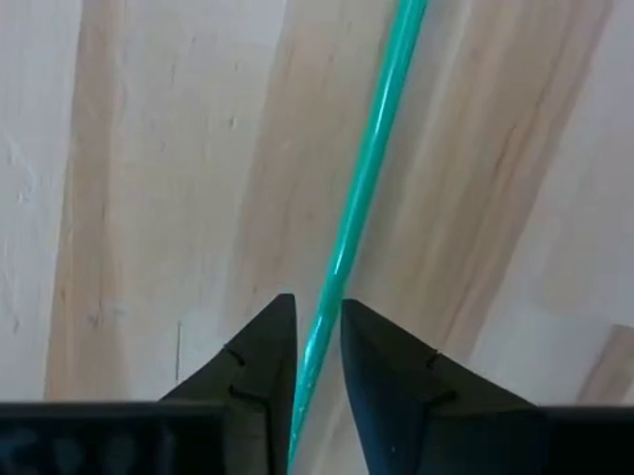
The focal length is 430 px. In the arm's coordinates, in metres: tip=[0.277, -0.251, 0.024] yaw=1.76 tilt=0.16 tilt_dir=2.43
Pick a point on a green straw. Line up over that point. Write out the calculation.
Green straw: pixel (359, 218)
Going straight down, the gripper lands at: (306, 295)
Error right in the image ≈ 0.014 m
Error up in the image ≈ 0.023 m
Image right, in the arm's axes = (cos(yaw), sin(yaw)) = (cos(1.76), sin(1.76)) = (-0.188, 0.982)
Image up, in the arm's axes = (-sin(yaw), cos(yaw)) = (-0.982, -0.188)
Move = error right * image right + error up * image up = 0.014 * (-0.188, 0.982) + 0.023 * (-0.982, -0.188) = (-0.025, 0.009) m
New position = tip + move = (0.277, -0.251) + (-0.025, 0.009) = (0.252, -0.242) m
Distance to move = sqrt((-0.025)^2 + 0.009^2) = 0.027 m
Lined up before moving (within 0.02 m)? 0.027 >= 0.02, so no
